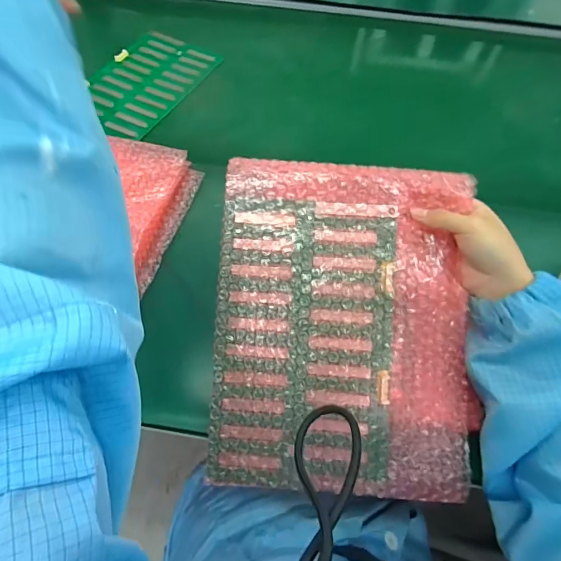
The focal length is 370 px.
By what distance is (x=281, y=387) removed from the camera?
0.353 meters

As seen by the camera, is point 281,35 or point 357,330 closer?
point 357,330

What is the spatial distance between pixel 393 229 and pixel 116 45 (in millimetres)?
731

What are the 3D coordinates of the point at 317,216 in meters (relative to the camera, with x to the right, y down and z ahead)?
(0.036, -0.063, 0.359)

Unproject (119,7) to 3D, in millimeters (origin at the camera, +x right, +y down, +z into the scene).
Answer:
(-348, -588, 750)

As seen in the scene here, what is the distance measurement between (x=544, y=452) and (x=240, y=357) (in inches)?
10.75

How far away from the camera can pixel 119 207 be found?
0.255 m

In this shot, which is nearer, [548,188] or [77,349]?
[77,349]

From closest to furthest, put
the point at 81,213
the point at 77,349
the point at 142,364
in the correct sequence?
1. the point at 77,349
2. the point at 81,213
3. the point at 142,364

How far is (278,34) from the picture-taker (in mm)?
764

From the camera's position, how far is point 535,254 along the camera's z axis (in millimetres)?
579

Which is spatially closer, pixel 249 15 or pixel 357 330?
pixel 357 330

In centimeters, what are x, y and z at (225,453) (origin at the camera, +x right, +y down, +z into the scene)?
(-5.3, 16.3, 35.4)

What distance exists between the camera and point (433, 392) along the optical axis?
35.7 cm

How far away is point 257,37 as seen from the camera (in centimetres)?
74.6

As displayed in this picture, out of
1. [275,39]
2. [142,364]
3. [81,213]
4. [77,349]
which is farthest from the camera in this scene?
[275,39]

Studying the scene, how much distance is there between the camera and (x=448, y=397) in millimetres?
359

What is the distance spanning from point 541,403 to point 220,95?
625 mm

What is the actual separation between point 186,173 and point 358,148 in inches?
13.59

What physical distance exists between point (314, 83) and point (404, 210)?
457 millimetres

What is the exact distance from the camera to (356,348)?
35.2cm

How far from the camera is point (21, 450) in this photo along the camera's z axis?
0.157 metres

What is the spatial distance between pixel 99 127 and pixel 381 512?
53.9 centimetres
